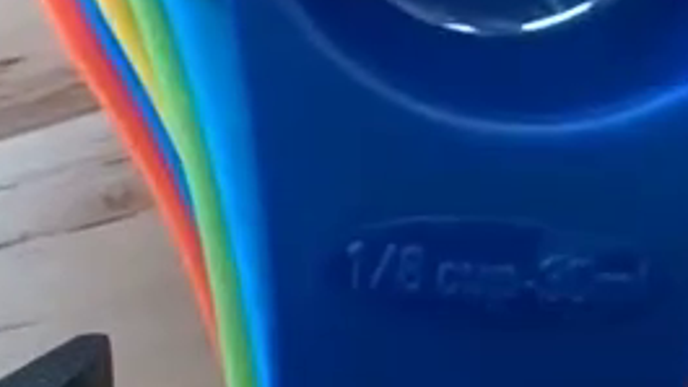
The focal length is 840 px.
Estimate the distance from the camera to the spot at pixel (66, 133). 13.8 cm
Determine the additional camera distance of the spot at pixel (55, 149) over the spot at pixel (634, 266). 6.5 cm
Length of the straight line joining the spot at pixel (585, 216) and the spot at pixel (55, 149)? 9.6 cm
Can you tell how far the spot at pixel (624, 299) is from the camera? 7.4 cm
If I'm looking through this camera, how far away is the spot at pixel (157, 1)? 7.1 cm
What is the Euclidean distance between the spot at pixel (66, 133) and the spot at pixel (673, 133)? 10.0 cm
Given 10 cm, is the spot at pixel (673, 133) nearer the camera than that? yes
